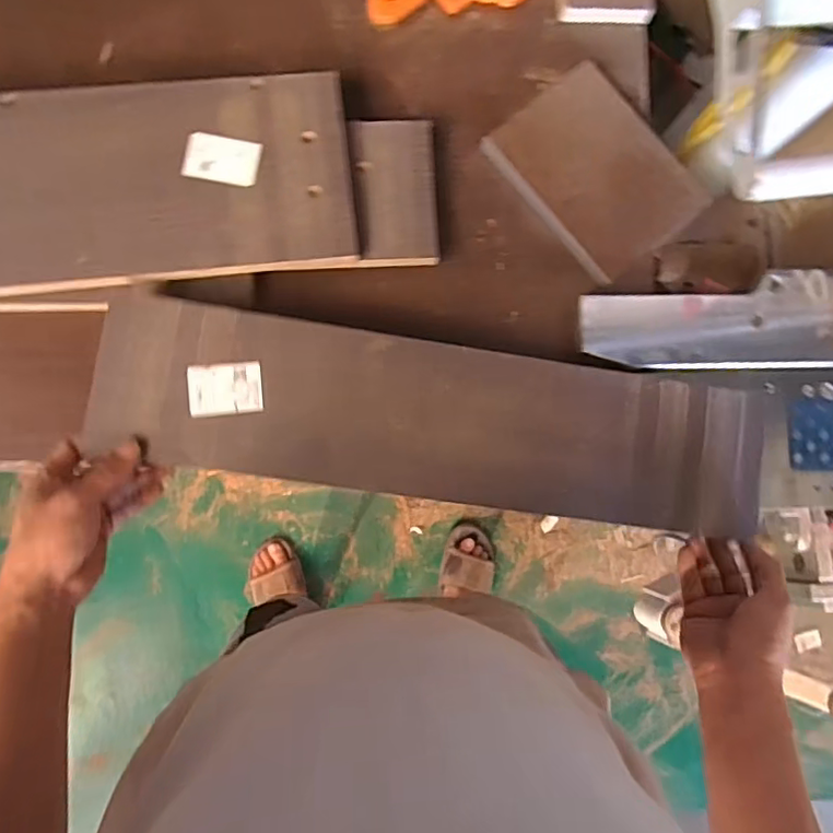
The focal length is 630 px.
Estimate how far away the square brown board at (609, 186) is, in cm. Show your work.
Opposite edges: (531, 100), (659, 247)
Physical size ≈ 19.5 cm
Size in pixels = √((659 − 531)² + (247 − 100)²) = 195 px
Depth = focal length × physical size ÷ size in pixels = 630 × 19.5 ÷ 195 = 63.0 cm
